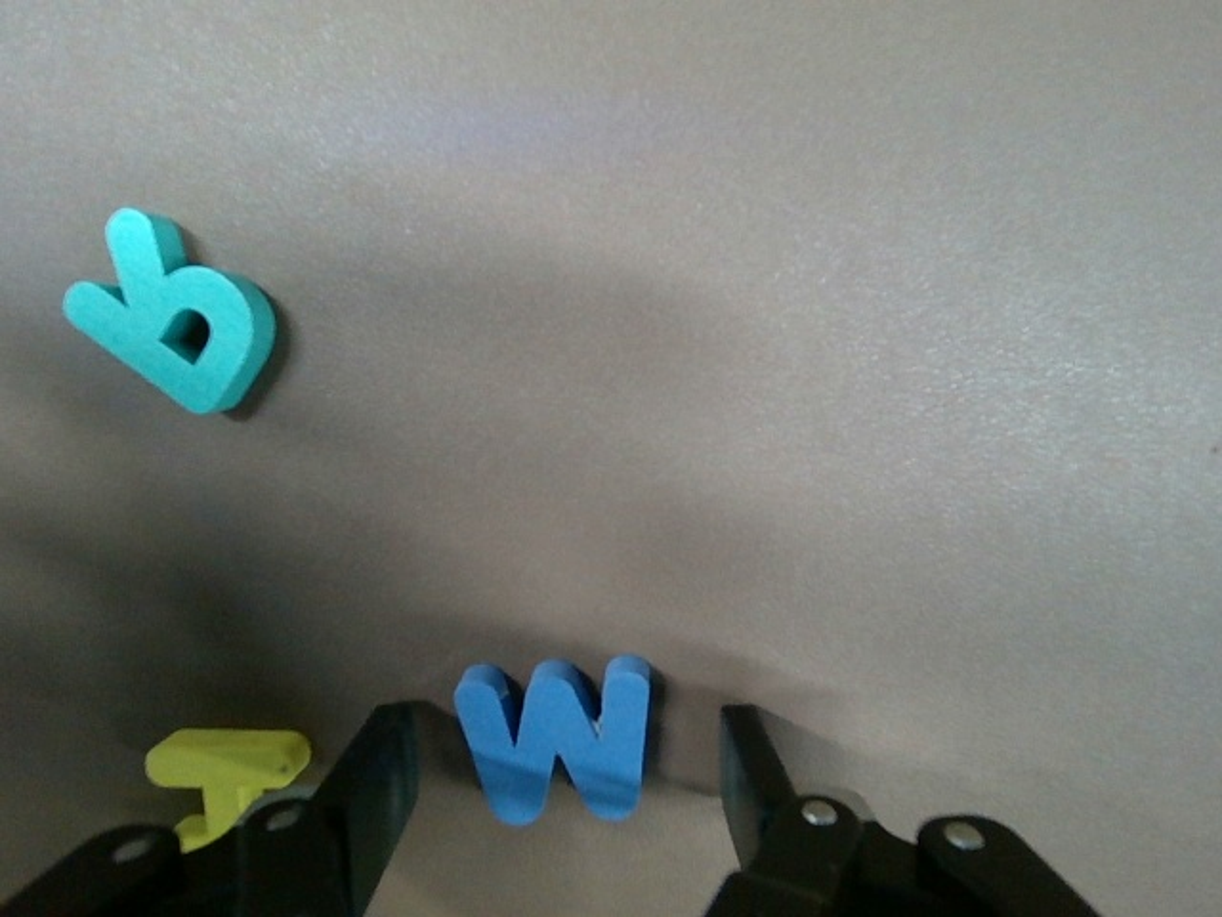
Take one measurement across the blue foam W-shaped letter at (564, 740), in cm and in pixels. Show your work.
True span ≈ 3.6 cm
Edge pixels: (469, 746), (650, 736)
Span in the image = √((650 − 469)² + (746 − 736)²) = 181 px
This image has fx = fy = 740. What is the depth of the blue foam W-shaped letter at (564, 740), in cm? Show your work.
Depth = focal length × true span / span in the image = 740 × 3.6 / 181 = 14.7 cm
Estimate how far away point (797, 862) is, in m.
0.098
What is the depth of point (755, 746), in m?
0.134
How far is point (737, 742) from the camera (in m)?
0.136
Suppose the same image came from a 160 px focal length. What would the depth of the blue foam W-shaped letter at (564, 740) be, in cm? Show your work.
Depth = focal length × true span / span in the image = 160 × 3.6 / 181 = 3.2 cm
